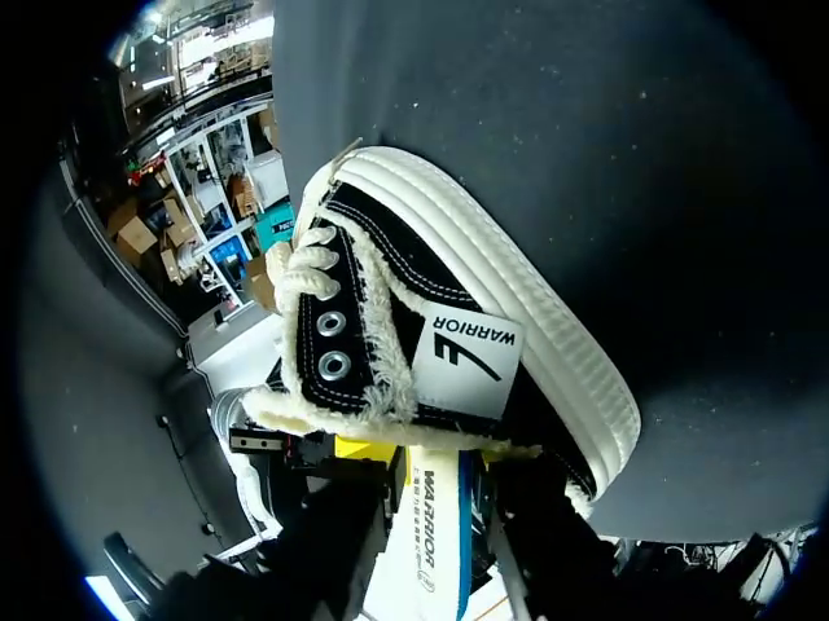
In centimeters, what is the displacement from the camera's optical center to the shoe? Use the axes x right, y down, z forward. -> (-1.5, -3.5, 10.8)
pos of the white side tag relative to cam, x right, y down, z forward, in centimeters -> (1.2, 0.8, 8.8)
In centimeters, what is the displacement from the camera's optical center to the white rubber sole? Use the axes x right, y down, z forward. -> (4.7, 1.1, 8.7)
